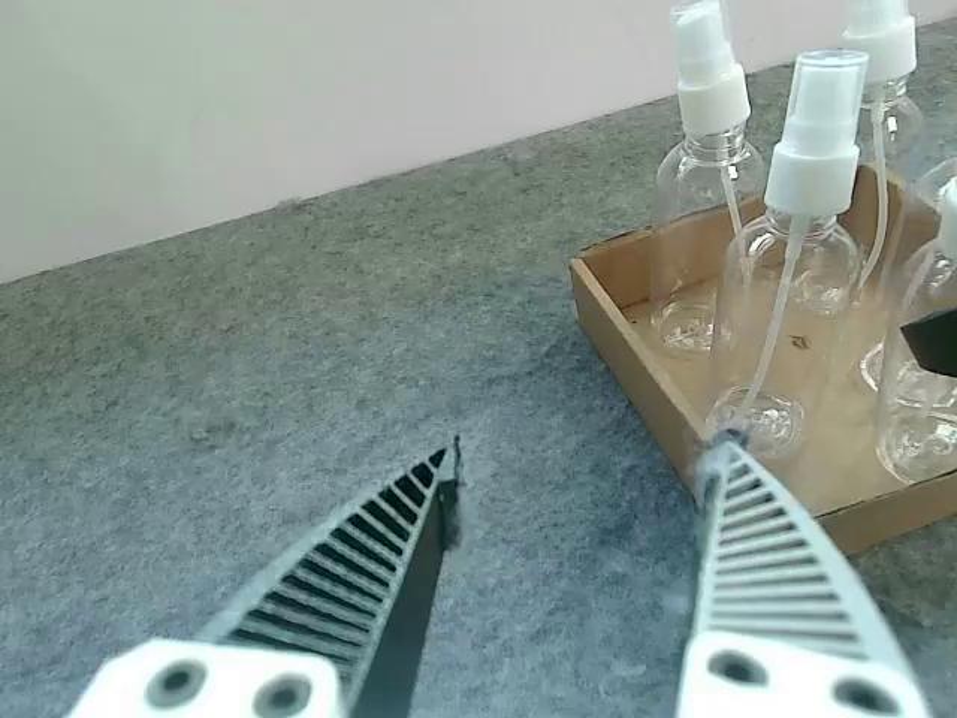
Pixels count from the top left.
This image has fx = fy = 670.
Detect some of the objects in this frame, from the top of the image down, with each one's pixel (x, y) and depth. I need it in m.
1. clear spray bottle: [891, 126], 0.252 m
2. clear spray bottle: [714, 166], 0.244 m
3. clear spray bottle: [785, 293], 0.212 m
4. brown cardboard tray: [838, 474], 0.254 m

